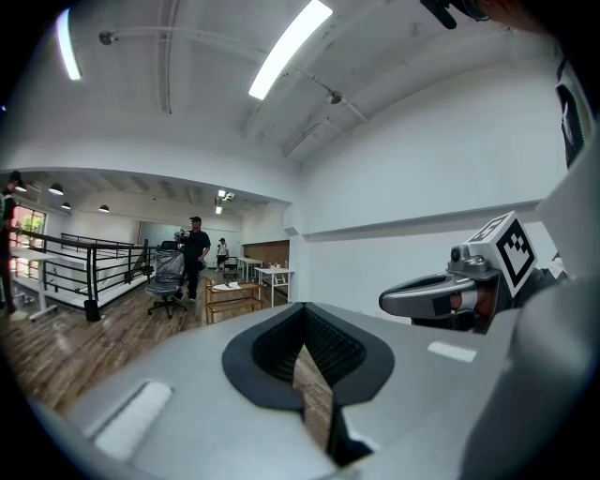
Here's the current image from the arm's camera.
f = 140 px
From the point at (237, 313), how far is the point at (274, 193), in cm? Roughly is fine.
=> approx. 231 centimeters
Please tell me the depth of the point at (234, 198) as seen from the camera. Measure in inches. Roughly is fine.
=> approx. 168 inches
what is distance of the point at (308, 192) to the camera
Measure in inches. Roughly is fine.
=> approx. 106 inches
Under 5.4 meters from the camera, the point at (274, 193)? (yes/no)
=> yes
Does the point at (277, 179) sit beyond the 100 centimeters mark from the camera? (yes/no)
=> yes
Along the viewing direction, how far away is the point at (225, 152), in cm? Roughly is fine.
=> approx. 210 centimeters
